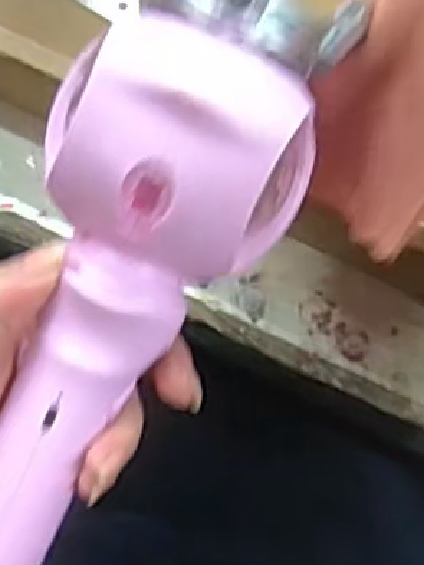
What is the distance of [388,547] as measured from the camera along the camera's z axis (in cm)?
49.2

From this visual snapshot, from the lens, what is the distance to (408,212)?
1.023 feet

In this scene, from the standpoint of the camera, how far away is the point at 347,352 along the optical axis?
1.348ft

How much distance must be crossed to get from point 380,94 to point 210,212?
9.0 cm

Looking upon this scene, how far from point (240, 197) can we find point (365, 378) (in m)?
0.186

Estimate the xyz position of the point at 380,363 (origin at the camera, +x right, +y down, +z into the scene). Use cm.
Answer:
(7.9, 3.9, 41.4)

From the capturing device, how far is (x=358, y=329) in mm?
415

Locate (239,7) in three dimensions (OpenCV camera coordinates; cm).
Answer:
(0.7, -8.0, 25.4)

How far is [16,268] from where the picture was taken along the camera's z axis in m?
0.270

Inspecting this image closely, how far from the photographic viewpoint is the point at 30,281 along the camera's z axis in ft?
0.886

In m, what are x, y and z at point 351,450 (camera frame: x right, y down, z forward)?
(0.082, 0.101, 0.513)

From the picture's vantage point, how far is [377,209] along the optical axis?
31.4 centimetres

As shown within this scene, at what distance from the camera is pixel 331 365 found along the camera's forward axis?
0.407 metres

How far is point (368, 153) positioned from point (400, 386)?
0.465 feet

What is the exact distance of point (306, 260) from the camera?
16.35 inches
